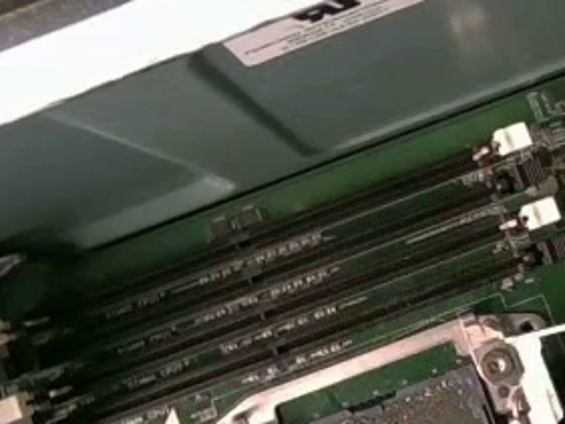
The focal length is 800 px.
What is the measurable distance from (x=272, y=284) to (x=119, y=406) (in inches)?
2.17

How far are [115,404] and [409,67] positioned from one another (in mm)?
132

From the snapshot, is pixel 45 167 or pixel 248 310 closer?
pixel 45 167

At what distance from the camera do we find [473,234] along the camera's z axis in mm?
213

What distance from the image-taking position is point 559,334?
210 millimetres

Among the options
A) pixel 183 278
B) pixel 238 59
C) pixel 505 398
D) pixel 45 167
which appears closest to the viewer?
pixel 238 59

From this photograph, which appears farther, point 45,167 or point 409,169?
point 409,169

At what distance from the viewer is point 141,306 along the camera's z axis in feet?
0.765

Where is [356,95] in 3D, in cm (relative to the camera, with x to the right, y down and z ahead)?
(1.6, -2.5, 16.8)

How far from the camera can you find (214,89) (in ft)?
0.430

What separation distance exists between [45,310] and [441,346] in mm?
113

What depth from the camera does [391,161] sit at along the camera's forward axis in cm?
22.0

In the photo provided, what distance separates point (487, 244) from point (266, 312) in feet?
0.210

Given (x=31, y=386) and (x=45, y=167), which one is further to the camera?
(x=31, y=386)

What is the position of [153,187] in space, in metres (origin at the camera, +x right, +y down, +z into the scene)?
(-0.029, -0.006, 0.192)

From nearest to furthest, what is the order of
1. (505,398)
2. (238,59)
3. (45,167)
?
(238,59)
(45,167)
(505,398)

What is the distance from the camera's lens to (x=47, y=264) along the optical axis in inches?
9.40

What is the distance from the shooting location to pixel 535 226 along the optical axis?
198mm

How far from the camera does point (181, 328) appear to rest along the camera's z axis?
0.231m

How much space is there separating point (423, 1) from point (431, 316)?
0.375ft

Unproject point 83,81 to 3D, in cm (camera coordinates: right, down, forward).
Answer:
(-1.9, -1.3, 8.1)

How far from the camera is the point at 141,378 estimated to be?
232 millimetres

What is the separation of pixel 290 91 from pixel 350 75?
12 mm
